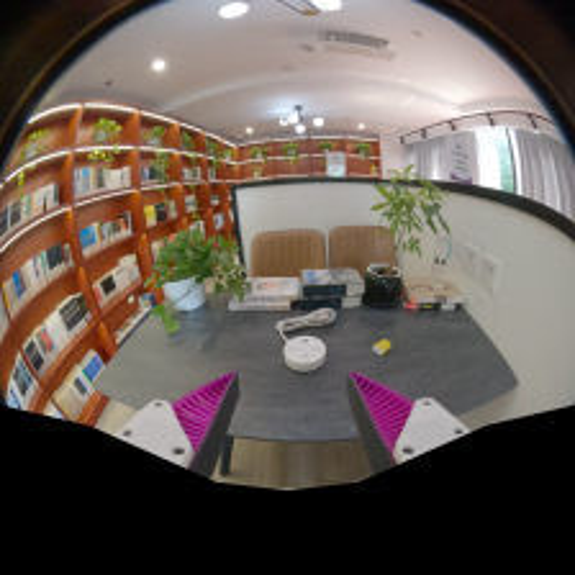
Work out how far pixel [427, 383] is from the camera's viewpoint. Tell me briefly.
Somewhere near 0.40 m.
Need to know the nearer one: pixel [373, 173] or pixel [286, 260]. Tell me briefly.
Going with pixel [286, 260].
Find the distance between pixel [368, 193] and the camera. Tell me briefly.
It's 1.58 m away.
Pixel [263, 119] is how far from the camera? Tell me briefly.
Estimated at 2.84 m.
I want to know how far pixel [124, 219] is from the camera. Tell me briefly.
1.62 m or so.
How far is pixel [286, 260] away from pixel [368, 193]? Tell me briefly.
Best guess: 0.93 m.
